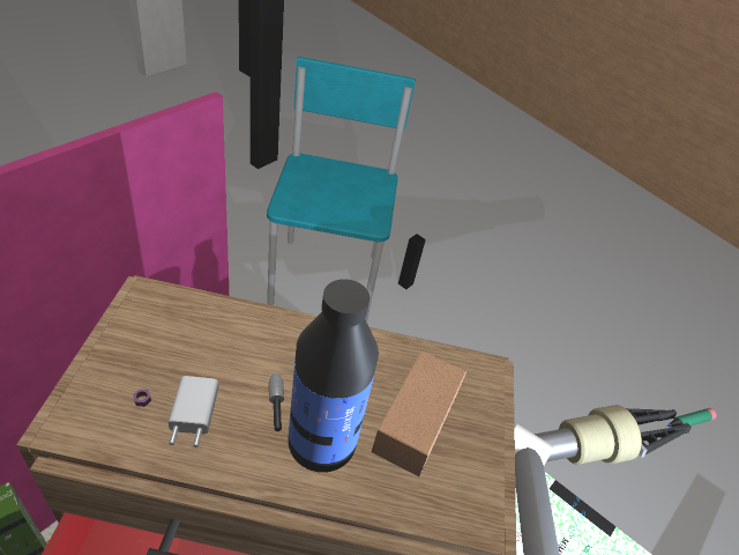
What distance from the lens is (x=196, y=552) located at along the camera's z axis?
23.01 inches

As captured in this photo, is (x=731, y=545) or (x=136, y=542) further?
(x=731, y=545)

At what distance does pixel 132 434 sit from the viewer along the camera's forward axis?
0.48 metres

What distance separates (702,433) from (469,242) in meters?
1.23

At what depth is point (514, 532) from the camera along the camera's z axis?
1.545ft

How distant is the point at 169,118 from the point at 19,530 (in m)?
0.69

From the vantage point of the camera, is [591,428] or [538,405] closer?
[591,428]

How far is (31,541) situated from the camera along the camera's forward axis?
2.381 feet

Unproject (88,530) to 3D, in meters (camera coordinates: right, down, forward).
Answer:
(-0.275, 0.246, 0.580)

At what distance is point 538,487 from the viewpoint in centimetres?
75.2

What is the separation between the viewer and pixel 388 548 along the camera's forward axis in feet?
1.51

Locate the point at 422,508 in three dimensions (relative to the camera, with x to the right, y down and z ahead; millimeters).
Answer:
(42, 184, 475)

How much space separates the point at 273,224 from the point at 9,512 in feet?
4.86

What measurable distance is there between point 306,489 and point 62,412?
0.693 ft

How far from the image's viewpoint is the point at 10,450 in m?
1.22

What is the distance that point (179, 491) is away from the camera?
467 millimetres
